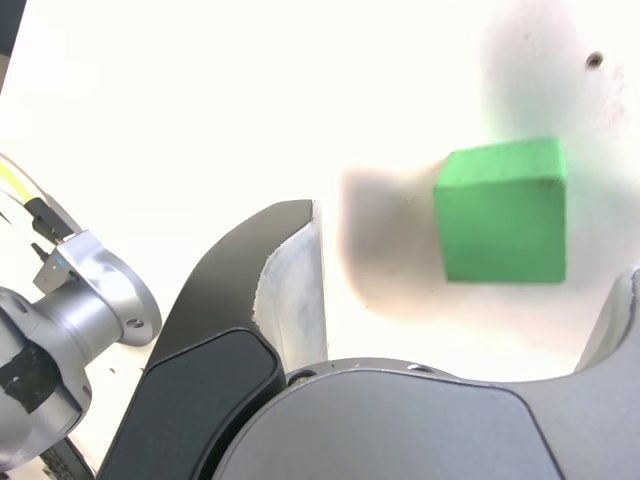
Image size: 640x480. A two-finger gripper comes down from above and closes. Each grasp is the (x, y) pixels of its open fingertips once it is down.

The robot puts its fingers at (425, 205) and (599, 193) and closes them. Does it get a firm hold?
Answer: Yes

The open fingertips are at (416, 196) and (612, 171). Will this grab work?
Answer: Yes

